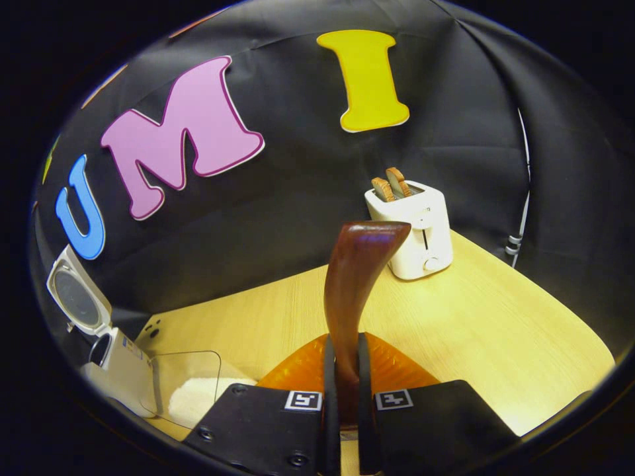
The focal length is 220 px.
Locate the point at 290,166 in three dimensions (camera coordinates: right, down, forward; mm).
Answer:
(-55, -159, 394)

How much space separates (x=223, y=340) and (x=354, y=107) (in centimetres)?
62.6

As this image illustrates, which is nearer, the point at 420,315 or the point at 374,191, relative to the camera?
the point at 420,315

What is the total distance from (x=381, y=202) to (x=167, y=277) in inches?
23.93

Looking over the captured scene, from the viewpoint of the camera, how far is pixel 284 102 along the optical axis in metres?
0.313

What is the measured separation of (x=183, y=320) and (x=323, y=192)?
0.607m

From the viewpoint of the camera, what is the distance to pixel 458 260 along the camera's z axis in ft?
1.120

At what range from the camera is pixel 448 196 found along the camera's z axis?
0.437 metres

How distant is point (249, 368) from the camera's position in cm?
29.6

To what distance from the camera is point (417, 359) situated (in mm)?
208

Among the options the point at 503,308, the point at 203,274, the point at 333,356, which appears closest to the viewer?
the point at 333,356

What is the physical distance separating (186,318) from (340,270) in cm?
67.6

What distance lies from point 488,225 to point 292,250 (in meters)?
0.525

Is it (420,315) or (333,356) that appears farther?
(420,315)

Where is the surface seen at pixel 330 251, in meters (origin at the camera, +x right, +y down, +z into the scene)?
(0.032, 0.039, 0.527)

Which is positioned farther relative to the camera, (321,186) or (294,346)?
(321,186)

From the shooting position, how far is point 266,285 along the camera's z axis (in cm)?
55.4

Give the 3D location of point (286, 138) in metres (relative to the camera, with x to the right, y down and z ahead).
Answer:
(-0.063, -0.214, 0.358)

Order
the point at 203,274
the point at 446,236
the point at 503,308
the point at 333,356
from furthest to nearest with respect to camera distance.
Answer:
the point at 203,274 > the point at 446,236 > the point at 503,308 > the point at 333,356

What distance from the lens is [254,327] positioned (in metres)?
0.405

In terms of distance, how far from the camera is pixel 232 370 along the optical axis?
0.297 meters

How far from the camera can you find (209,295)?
0.566 m

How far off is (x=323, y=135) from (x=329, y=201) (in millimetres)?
163
